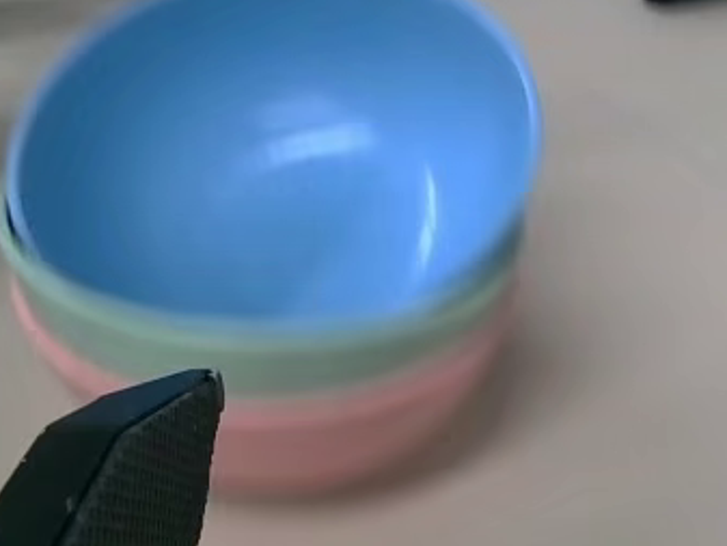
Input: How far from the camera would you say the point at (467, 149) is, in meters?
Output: 0.256 m.
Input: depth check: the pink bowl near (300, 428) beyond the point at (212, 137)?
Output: Nope.
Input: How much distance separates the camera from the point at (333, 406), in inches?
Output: 7.9 in.
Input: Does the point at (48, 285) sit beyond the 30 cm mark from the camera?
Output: Nope.
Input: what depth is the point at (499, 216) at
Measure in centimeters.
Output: 21.8 cm.
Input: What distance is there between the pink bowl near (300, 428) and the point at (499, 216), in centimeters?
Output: 7.3 cm.
